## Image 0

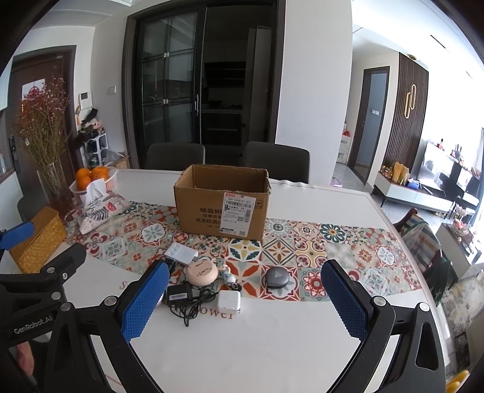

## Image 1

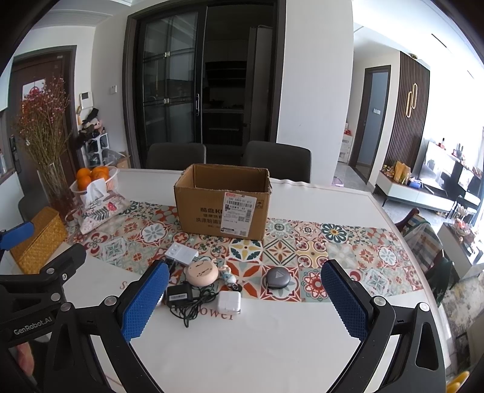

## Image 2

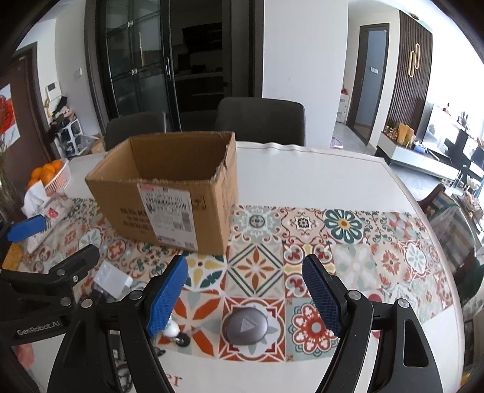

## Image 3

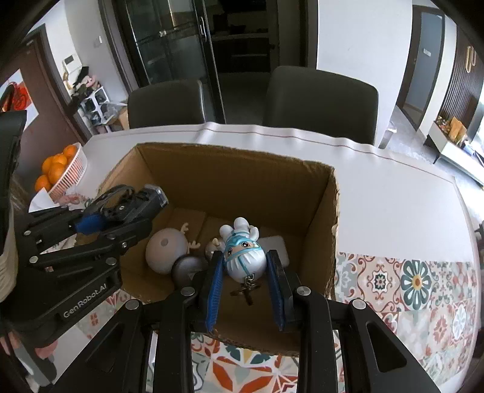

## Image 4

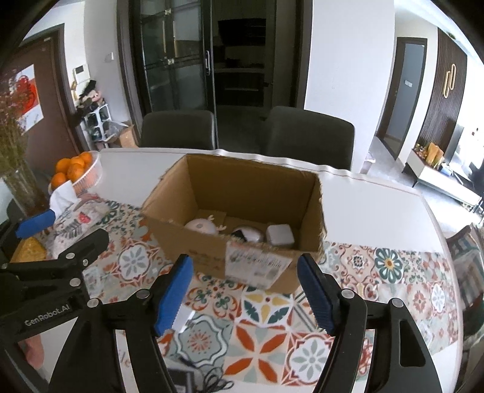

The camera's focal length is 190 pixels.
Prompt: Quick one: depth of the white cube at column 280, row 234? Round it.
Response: 0.33 metres

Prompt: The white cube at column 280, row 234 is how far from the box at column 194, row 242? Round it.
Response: 0.16 metres

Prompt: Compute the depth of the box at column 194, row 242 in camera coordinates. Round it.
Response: 0.23 metres

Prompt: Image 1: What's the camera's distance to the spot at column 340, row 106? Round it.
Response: 1.28 metres

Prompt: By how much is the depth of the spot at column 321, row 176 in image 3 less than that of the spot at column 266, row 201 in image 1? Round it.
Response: 0.27 metres

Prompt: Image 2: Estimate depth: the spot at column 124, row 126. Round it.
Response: 0.64 metres

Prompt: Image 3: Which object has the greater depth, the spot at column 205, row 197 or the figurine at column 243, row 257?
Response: the spot at column 205, row 197

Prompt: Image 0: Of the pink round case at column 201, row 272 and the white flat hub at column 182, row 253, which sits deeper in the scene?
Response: the white flat hub

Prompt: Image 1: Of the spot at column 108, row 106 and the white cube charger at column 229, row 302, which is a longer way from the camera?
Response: the spot at column 108, row 106

